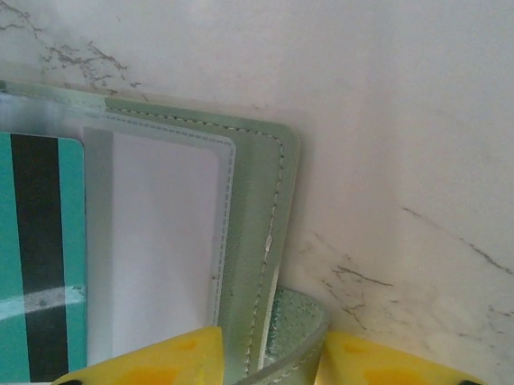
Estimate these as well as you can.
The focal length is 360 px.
Best lateral move for the gripper to clear the teal card @ (34,261): right.
Shifting the teal card @ (34,261) onto where the open card holder @ (251,215) is means going, along the camera's axes, 2.8 inches right, 0.6 inches up and 1.0 inches back.
